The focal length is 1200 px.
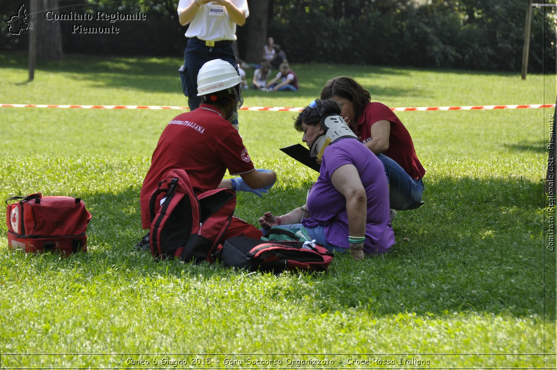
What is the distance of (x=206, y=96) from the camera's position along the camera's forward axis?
9.41 m

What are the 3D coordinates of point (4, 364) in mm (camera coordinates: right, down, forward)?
(-1355, 887, 5918)

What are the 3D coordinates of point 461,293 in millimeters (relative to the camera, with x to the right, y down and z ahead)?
(1116, 663, 7316)

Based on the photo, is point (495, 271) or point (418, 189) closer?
point (495, 271)

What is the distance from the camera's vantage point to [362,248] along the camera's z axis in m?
8.82

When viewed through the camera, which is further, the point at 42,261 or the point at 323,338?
the point at 42,261

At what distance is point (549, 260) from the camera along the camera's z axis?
6.95 meters

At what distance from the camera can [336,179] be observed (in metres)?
8.61

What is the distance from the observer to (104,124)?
2687 cm

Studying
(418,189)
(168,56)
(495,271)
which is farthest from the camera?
(168,56)

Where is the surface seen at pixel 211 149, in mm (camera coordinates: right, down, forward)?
(-506, -267, 9102)

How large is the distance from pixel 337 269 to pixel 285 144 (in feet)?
47.9

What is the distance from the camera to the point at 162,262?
8742 mm

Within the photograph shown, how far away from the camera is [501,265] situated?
27.2ft

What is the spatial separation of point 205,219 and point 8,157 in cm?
1017

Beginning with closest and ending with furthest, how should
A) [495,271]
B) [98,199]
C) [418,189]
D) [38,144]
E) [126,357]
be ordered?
[126,357] < [495,271] < [418,189] < [98,199] < [38,144]

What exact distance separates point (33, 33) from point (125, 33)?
87.8 feet

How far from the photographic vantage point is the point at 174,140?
30.0ft

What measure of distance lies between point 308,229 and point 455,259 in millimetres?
1247

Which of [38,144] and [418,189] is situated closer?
[418,189]

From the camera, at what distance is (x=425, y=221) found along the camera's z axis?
37.8 ft

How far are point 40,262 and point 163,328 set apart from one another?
97.7 inches

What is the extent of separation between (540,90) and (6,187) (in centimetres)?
3313
